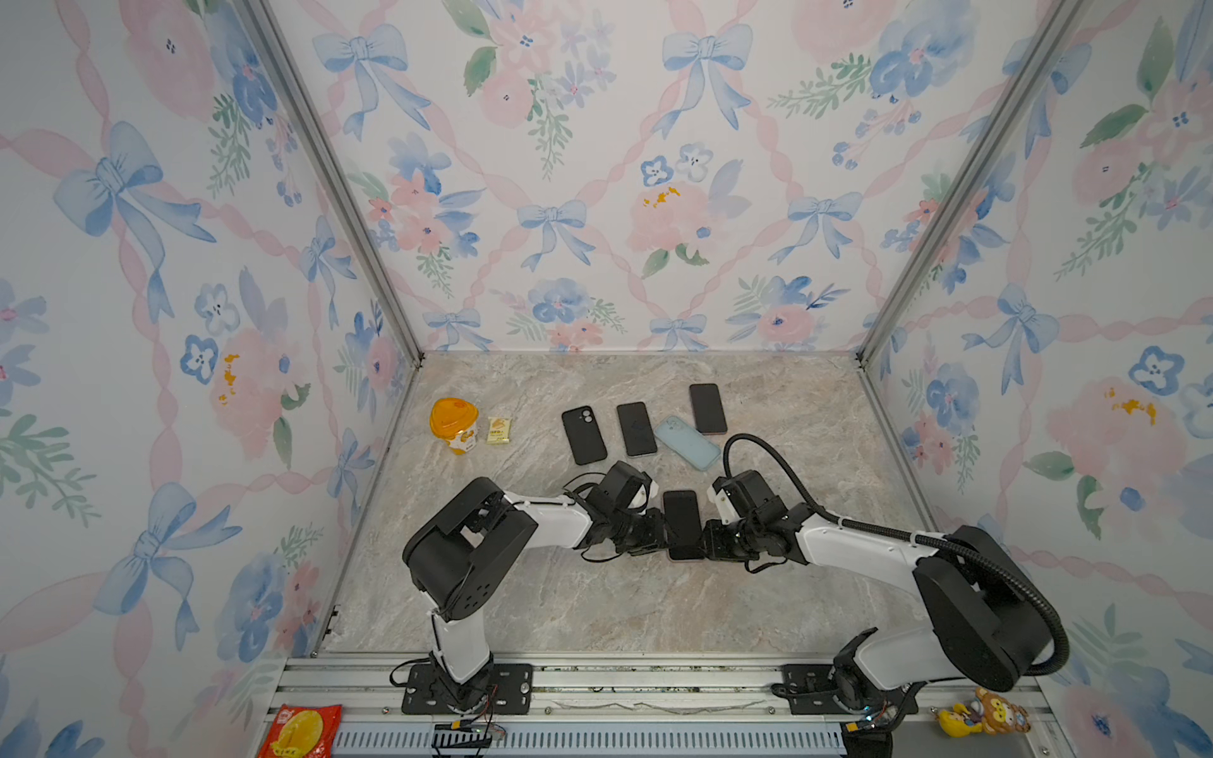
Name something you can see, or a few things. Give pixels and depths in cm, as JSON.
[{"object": "black phone", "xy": [638, 434], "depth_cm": 109.1}, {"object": "aluminium rail frame", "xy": [733, 705], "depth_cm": 74.6}, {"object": "small yellow snack packet", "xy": [499, 427], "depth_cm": 106.9}, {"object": "black phone", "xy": [709, 418], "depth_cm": 109.7}]
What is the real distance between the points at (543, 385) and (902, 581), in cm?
85.6
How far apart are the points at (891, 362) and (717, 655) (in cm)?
83.7
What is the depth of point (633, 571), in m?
0.883
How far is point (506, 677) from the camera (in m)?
0.767
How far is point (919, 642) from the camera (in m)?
0.535
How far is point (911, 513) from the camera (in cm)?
97.0
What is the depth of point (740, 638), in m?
0.811
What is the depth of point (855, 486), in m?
1.001
